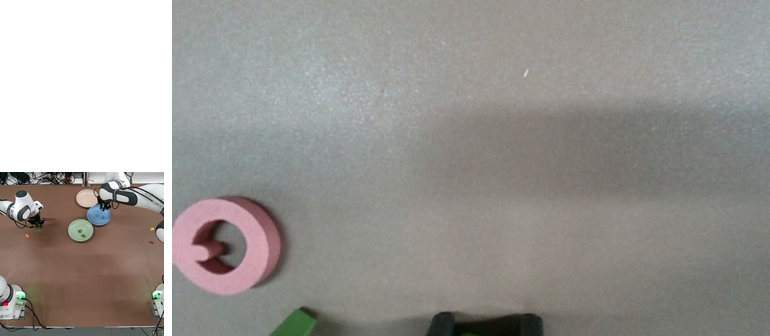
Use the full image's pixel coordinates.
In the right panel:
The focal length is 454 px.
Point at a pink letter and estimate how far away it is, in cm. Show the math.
Pixel: (225, 245)
Opposite edges: (180, 213), (271, 273)
Size in pixels = sqrt((271 - 180)**2 + (273 - 213)**2) = 109 px
True size ~ 3.4 cm
Distance from the camera = focal length * true size / size in pixels = 454 * 3.4 / 109 = 14.2 cm
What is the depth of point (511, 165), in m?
0.150
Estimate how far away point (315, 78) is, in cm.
14.7
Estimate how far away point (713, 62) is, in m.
0.146
